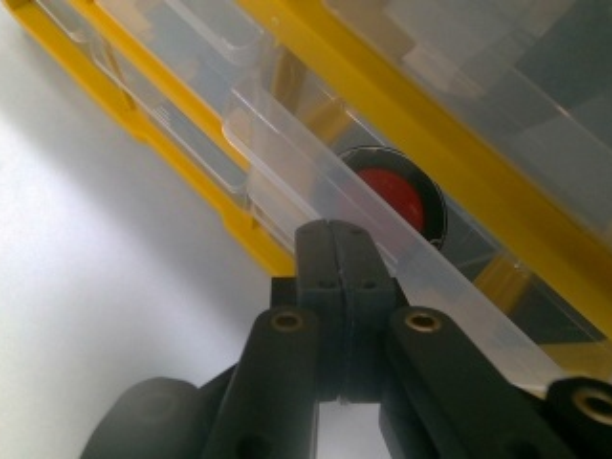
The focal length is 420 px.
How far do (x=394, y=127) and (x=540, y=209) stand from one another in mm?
38

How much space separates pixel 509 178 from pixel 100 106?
308 millimetres

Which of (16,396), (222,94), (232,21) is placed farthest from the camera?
(16,396)

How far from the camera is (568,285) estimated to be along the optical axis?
0.097m

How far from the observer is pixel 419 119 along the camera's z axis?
0.319 ft

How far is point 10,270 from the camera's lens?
0.268m

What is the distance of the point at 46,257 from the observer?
27.4 centimetres

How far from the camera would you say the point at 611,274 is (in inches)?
3.63

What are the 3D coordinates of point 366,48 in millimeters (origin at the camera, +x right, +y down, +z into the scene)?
(14, -43, 100)

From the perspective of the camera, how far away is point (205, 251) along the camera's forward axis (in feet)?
0.963

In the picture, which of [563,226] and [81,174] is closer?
[563,226]

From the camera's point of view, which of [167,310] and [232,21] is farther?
[167,310]

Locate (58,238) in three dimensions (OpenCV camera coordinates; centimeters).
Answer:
(-17.0, 0.6, 27.9)

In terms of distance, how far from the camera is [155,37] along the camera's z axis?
0.614 feet

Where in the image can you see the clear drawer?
(337, 180)

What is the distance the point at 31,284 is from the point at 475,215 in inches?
11.03

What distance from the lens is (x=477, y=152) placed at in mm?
97

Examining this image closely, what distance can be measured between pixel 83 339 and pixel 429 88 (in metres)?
0.261
